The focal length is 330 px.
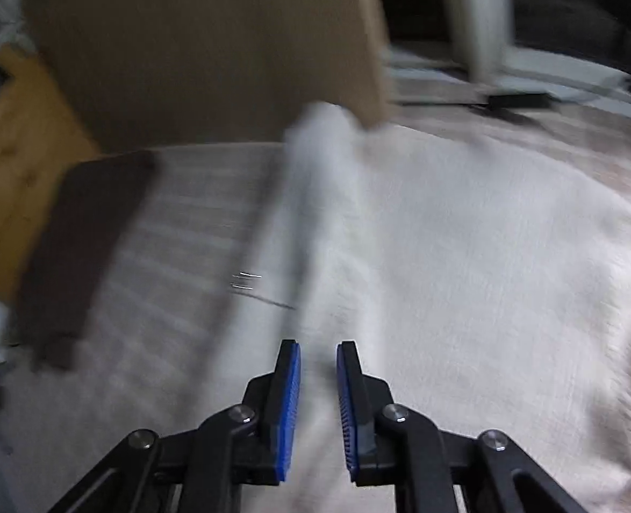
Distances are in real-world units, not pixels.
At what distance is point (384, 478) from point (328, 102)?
0.240 m

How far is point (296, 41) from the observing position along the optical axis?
198 mm

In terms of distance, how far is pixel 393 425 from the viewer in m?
0.072

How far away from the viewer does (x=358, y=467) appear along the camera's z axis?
0.064 m

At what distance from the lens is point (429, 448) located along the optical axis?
6.2 cm

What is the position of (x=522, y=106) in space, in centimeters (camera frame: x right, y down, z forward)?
(17.5, -12.8, 21.9)

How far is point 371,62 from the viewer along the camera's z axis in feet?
0.639

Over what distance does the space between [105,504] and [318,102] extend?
26.1cm

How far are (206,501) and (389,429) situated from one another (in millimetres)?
46

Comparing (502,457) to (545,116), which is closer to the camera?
(502,457)

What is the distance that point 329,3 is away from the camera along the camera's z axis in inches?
6.55

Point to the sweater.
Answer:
(478, 282)

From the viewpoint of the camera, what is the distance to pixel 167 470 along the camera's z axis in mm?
59

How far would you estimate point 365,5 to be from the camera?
0.532 ft

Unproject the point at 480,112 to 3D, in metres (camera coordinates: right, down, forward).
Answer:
(0.142, -0.125, 0.240)

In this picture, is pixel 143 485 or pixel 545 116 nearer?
pixel 143 485

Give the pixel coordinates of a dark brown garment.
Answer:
(86, 255)

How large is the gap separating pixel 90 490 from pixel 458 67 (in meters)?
0.377
